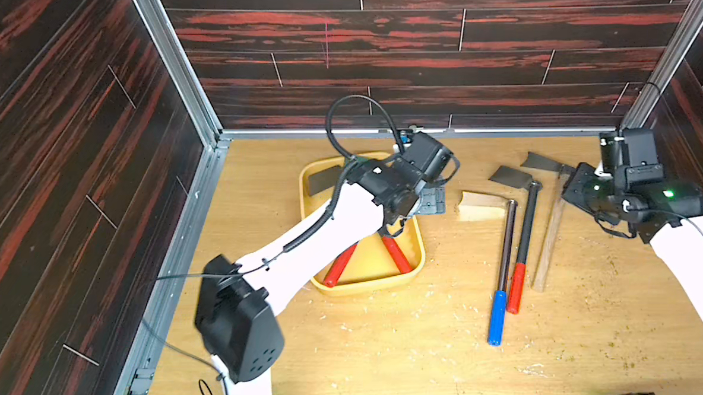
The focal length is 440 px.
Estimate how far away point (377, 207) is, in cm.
54.5
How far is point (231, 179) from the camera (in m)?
1.15
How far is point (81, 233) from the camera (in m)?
0.77
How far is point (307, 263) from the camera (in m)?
0.49
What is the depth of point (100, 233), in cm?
80.8
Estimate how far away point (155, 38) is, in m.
0.99
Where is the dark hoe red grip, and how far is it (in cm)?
(515, 176), 110.2 cm
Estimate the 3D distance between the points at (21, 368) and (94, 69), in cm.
50.3
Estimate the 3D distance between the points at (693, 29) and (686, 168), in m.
0.32
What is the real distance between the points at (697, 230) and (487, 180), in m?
0.64
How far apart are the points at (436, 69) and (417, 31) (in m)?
0.13
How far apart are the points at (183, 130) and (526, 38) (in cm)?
87.9
